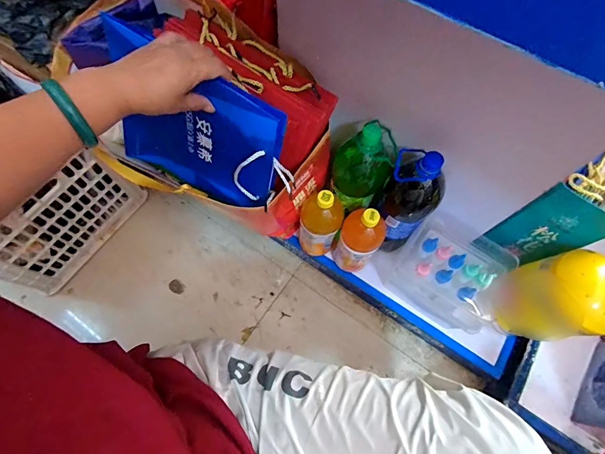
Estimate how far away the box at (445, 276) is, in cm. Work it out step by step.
Edge pixels: (389, 278), (493, 323)
Real span: about 23.7 cm
Apparent span = sqrt((493 - 389)^2 + (323 - 278)^2) = 113 px
Focal length: about 330 px
Depth = focal length * real span / apparent span = 330 * 23.7 / 113 = 69.2 cm
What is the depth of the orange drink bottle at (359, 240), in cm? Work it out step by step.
Edge pixels: (378, 212), (336, 265)
Real span: about 13.5 cm
Apparent span = sqrt((378 - 336)^2 + (265 - 212)^2) = 68 px
Depth = focal length * real span / apparent span = 330 * 13.5 / 68 = 65.5 cm
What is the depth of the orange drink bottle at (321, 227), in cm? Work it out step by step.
Edge pixels: (321, 190), (321, 255)
Real span: about 13.4 cm
Apparent span = 255 - 190 = 65 px
Depth = focal length * real span / apparent span = 330 * 13.4 / 65 = 68.0 cm
